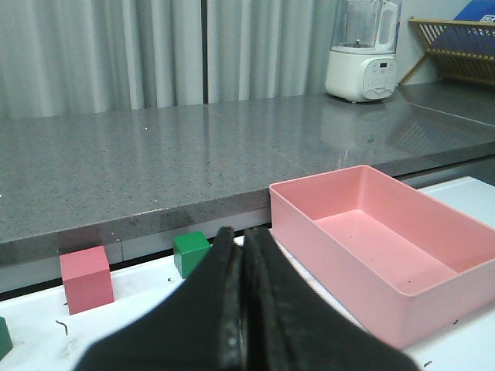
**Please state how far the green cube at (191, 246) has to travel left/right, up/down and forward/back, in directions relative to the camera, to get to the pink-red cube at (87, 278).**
Left 12.8 cm; down 2.6 cm; back 7.8 cm

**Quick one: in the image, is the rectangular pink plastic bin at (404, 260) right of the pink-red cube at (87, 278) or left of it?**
Right

